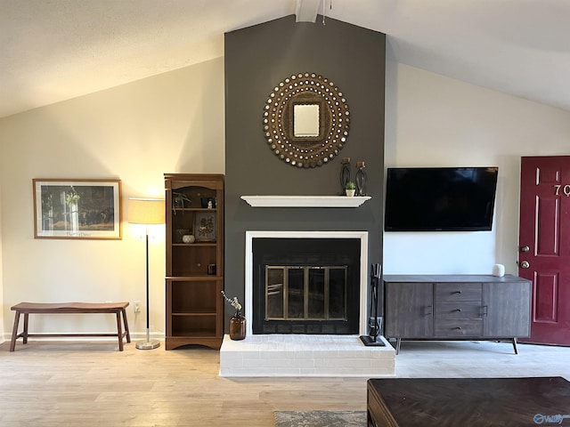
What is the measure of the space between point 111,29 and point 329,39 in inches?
75.8

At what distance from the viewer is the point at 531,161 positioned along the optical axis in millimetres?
4422

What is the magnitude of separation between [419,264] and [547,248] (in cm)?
131

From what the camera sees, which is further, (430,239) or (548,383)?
(430,239)

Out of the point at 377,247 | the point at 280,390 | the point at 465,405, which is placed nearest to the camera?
the point at 465,405

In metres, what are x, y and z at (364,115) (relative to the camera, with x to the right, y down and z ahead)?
(0.76, -0.93, 4.02)

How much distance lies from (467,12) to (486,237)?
7.97 ft

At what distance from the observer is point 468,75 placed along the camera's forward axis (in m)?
4.31

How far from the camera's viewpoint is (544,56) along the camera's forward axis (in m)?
3.44

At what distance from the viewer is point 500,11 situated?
9.75ft

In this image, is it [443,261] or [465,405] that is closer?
[465,405]

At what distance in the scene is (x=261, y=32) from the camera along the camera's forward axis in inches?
158

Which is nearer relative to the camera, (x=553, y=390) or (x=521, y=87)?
(x=553, y=390)

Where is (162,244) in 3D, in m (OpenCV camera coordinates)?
(-1.32, 0.33, 4.59)

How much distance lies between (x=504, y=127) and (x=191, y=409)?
407 centimetres

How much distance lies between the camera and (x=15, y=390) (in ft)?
11.0

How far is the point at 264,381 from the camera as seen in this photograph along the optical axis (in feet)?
11.7

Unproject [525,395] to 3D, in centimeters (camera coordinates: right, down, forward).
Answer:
(131, 100, 232)

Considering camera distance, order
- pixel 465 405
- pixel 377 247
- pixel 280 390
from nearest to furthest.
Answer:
pixel 465 405 < pixel 280 390 < pixel 377 247

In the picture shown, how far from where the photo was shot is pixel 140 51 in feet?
12.5

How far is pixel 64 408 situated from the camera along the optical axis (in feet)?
10.0

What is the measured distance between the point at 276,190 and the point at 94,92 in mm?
2273

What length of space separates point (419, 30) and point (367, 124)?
90 cm
